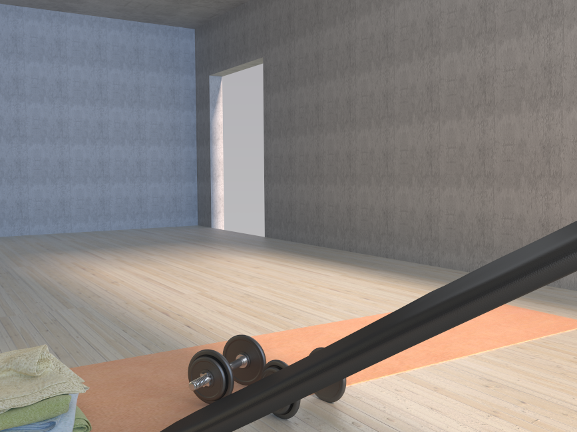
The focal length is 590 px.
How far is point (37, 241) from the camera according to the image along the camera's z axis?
6499 mm

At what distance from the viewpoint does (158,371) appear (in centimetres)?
220

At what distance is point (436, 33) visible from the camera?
14.7 ft

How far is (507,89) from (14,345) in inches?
131

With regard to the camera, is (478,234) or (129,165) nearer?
(478,234)

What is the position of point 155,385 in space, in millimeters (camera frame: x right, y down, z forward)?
(-464, 590, 2063)

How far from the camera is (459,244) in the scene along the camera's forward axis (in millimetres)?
4403

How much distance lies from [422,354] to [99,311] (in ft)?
5.71

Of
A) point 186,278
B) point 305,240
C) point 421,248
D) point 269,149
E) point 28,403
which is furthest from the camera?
point 269,149

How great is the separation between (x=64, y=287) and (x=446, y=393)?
2732 millimetres

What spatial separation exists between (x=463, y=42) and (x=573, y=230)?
372 centimetres

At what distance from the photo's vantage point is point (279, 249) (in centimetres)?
569

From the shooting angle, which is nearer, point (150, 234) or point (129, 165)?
point (150, 234)

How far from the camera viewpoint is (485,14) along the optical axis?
4105 mm

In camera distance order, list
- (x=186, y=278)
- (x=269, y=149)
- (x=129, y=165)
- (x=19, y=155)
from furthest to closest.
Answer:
1. (x=129, y=165)
2. (x=19, y=155)
3. (x=269, y=149)
4. (x=186, y=278)

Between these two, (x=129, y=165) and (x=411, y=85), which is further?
(x=129, y=165)

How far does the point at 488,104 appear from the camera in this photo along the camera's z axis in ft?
13.5

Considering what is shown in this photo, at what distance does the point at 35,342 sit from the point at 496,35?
135 inches

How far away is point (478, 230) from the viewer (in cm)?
425

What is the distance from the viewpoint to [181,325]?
113 inches

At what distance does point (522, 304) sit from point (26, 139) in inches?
238

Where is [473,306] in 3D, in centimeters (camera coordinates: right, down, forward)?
(26, 13, 84)

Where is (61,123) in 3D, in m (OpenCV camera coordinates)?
(-2.84, -1.16, 7.32)
